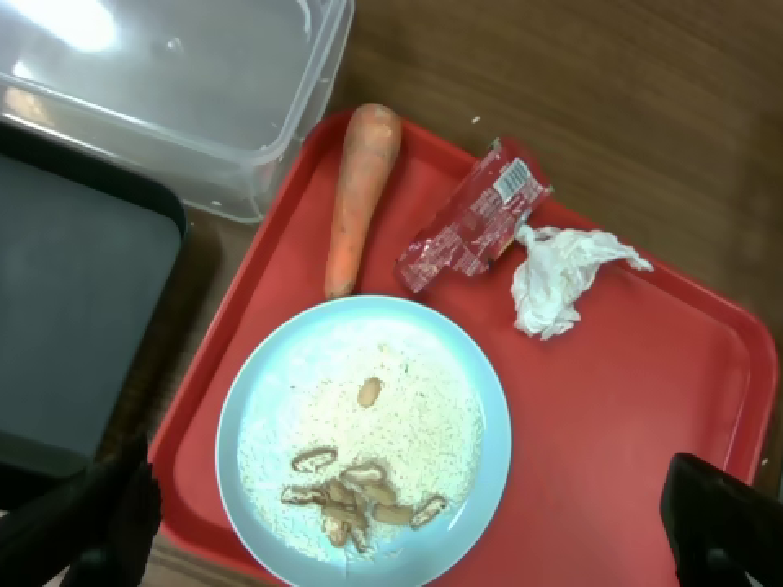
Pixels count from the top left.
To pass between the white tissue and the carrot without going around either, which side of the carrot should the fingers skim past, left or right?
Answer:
right
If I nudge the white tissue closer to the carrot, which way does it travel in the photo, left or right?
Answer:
left
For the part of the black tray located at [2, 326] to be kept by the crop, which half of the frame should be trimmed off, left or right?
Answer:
right
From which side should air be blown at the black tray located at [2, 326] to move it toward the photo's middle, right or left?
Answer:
left
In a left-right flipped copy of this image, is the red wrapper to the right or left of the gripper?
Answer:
left
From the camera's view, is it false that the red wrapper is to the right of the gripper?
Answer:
no
